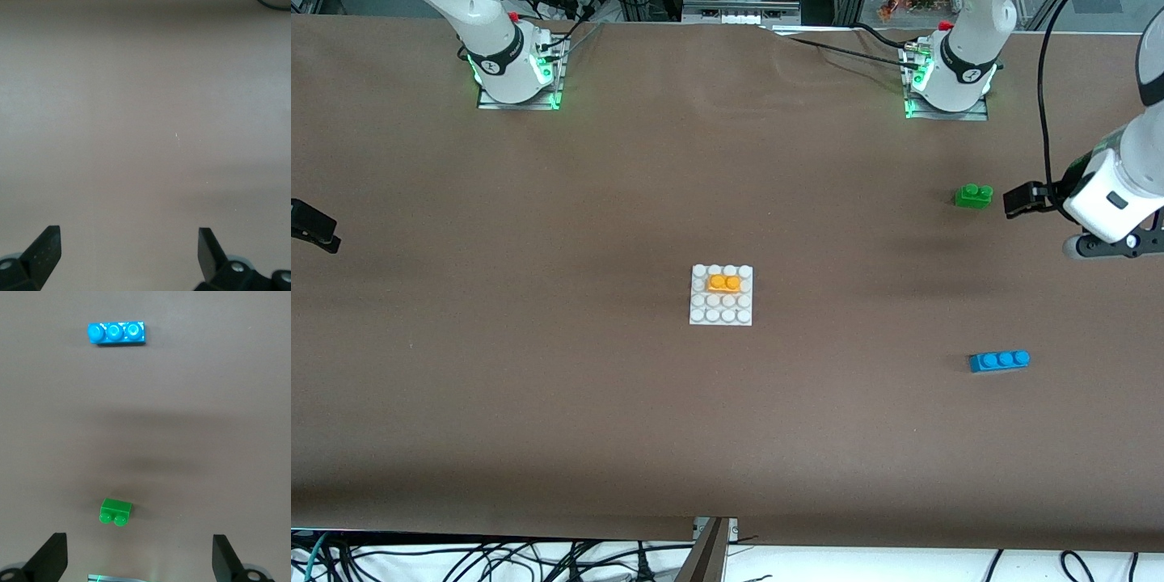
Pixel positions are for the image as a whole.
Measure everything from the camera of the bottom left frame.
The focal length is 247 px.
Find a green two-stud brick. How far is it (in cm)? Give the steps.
Position in the image: (116, 511)
Edges: (100, 509), (130, 515)
Size in pixels = √((130 - 100)² + (515 - 509)²) = 31 px
Physical size ≈ 6.4 cm
Distance = focal length · physical size / size in pixels = 247 · 6.4 / 31 = 51.0 cm
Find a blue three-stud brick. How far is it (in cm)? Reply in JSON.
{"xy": [116, 333], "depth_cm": 40.7}
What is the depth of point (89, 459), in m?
0.534
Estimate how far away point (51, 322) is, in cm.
44.7
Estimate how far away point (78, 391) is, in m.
0.486
